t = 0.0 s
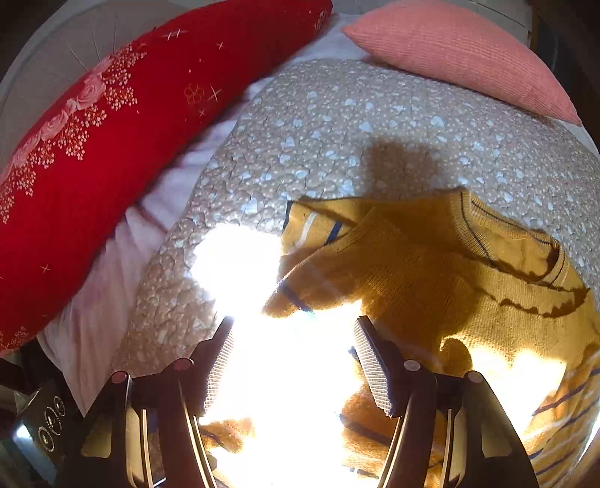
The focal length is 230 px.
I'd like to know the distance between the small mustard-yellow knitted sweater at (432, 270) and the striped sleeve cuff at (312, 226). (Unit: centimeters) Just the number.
9.6
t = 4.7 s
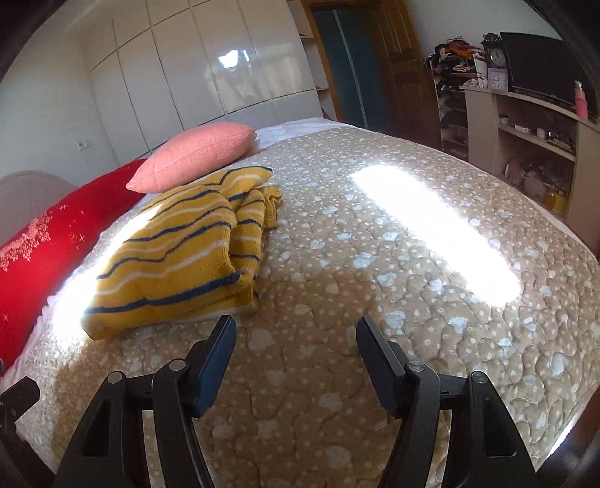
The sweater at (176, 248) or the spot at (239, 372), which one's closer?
spot at (239, 372)
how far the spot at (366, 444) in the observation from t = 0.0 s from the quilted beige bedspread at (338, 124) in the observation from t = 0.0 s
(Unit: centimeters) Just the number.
31.5
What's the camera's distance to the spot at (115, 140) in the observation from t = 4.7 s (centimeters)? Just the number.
159.5
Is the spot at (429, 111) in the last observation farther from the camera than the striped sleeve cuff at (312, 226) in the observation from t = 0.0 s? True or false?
true
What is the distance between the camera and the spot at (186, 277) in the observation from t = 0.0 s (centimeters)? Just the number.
20.4
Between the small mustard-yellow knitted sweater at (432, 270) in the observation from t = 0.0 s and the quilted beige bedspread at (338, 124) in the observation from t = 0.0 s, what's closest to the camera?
small mustard-yellow knitted sweater
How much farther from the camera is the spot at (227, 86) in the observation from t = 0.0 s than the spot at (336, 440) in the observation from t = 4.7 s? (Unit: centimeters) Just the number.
18.4
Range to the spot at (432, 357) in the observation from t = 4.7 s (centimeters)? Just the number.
9.8
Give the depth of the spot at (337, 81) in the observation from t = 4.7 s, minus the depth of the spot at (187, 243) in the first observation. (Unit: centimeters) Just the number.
208.0
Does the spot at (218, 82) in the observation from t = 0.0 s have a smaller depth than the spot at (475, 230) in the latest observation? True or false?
false
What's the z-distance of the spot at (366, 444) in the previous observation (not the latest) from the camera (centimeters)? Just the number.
11.8
